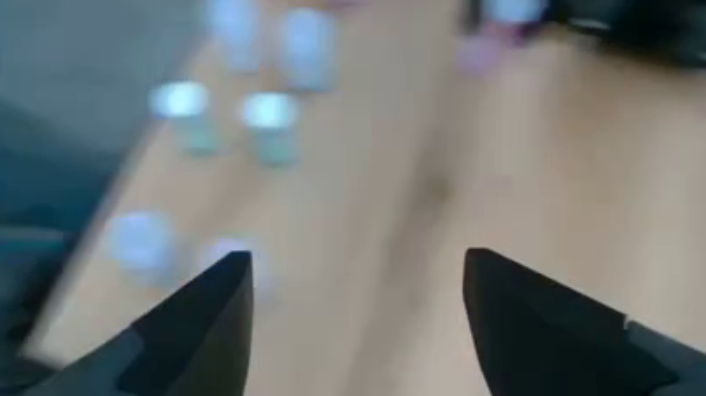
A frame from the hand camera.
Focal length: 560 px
I need to line up with the small bottle at (181, 97). How far sideways, in inches?
Something like 4.1in to the left.
Give the along-axis distance from the fingertip plane to the small bottle at (181, 97). Report lengths in inches.
Roughly 10.9in.
